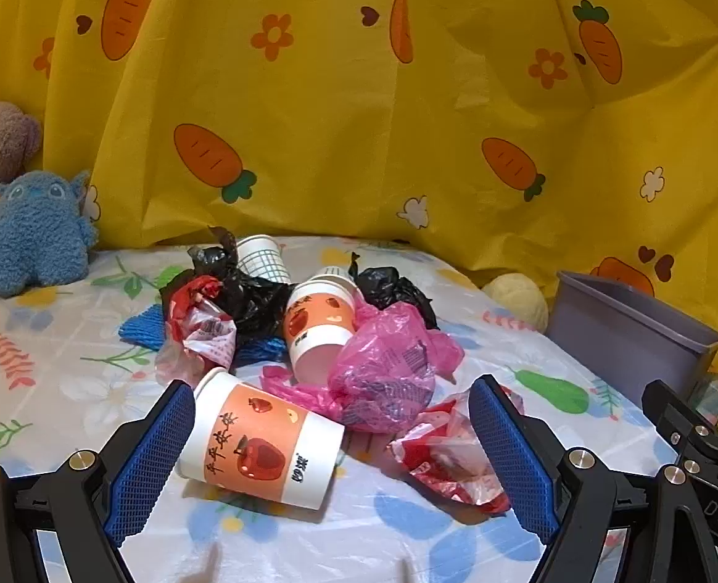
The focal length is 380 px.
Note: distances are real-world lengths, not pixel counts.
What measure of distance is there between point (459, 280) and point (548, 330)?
16.2 cm

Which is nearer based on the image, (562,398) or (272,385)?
(272,385)

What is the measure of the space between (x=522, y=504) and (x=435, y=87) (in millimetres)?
656

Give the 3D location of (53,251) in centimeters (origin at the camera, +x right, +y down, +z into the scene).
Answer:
(-39.5, -5.1, 36.8)

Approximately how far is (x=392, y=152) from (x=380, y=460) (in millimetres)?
436

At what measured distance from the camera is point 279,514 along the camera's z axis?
0.18 m

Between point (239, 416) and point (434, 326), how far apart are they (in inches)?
10.04

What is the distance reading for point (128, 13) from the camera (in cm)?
36.8

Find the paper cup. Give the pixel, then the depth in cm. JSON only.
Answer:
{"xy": [263, 456], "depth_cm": 16.9}

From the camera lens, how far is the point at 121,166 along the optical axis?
0.42m

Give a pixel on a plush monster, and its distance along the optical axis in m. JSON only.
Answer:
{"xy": [35, 237], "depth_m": 0.350}

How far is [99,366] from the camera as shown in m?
0.27

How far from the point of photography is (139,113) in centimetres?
39.7

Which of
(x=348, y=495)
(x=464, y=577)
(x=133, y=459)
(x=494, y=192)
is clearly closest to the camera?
(x=133, y=459)

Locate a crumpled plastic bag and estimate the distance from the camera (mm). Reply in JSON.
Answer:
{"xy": [387, 366], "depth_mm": 243}

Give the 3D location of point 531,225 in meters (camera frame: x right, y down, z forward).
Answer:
(0.368, -0.137, 0.732)

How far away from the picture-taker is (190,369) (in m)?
0.26

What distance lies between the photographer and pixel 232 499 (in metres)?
0.19

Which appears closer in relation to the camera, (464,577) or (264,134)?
(464,577)

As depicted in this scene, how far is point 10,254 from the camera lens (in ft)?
1.05
